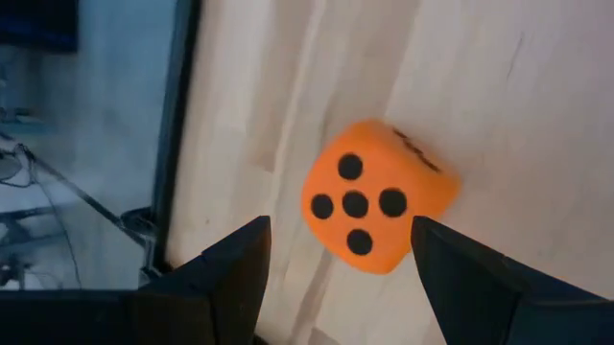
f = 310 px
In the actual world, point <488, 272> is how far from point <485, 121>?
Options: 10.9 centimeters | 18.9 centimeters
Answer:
18.9 centimeters
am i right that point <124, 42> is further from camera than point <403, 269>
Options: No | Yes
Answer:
Yes
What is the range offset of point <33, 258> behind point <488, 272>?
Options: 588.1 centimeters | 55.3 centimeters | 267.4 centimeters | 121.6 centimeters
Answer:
267.4 centimeters
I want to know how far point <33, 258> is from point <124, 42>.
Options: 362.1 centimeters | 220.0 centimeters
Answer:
220.0 centimeters
